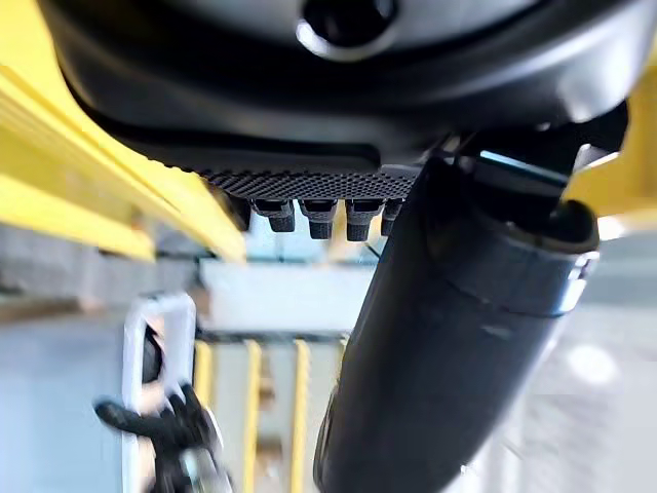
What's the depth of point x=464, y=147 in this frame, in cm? 4.9
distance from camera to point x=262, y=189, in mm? 82
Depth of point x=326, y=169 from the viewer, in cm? 6.1
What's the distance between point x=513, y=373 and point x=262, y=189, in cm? 7.1
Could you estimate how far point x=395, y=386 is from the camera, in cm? 6.7
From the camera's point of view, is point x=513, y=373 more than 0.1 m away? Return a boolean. false
